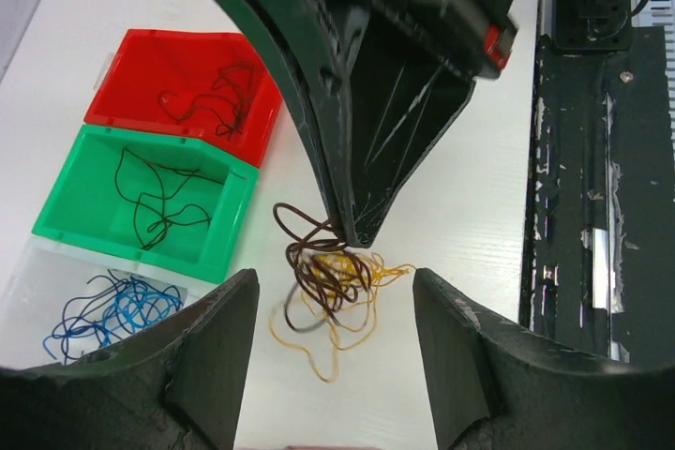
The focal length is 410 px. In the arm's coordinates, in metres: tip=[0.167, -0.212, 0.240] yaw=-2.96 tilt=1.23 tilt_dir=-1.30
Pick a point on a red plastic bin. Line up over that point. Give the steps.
Red plastic bin: pixel (188, 86)
Going straight down, the gripper lands at: (396, 330)
Gap right in the image ~ -0.236 m
Gap up in the image ~ 0.295 m
Image right, in the arm's axes = (cos(yaw), sin(yaw)) = (cos(-2.96), sin(-2.96)) = (-0.984, -0.181)
Image up, in the arm's axes = (-sin(yaw), cos(yaw)) = (0.181, -0.984)
Move = gap right * image right + gap up * image up = -0.236 * (-0.984, -0.181) + 0.295 * (0.181, -0.984) = (0.286, -0.248) m
Target = tip + move = (0.167, -0.212) + (0.286, -0.248) = (0.453, -0.460) m
Length of the move = sqrt(0.286**2 + (-0.248)**2) = 0.379 m
Lined up to begin with (within 0.02 m)? 0.379 >= 0.02, so no
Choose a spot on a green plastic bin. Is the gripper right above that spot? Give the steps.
Green plastic bin: pixel (186, 185)
Going straight down, the gripper lands at: (396, 330)
Gap right in the image ~ -0.222 m
Gap up in the image ~ 0.162 m
Image right, in the arm's axes = (cos(yaw), sin(yaw)) = (cos(-2.96), sin(-2.96)) = (-0.984, -0.181)
Image up, in the arm's axes = (-sin(yaw), cos(yaw)) = (0.181, -0.984)
Move = gap right * image right + gap up * image up = -0.222 * (-0.984, -0.181) + 0.162 * (0.181, -0.984) = (0.248, -0.119) m
Target = tip + move = (0.167, -0.212) + (0.248, -0.119) = (0.415, -0.331) m
Length of the move = sqrt(0.248**2 + (-0.119)**2) = 0.275 m
Lined up (within 0.02 m)? 0.275 >= 0.02, so no
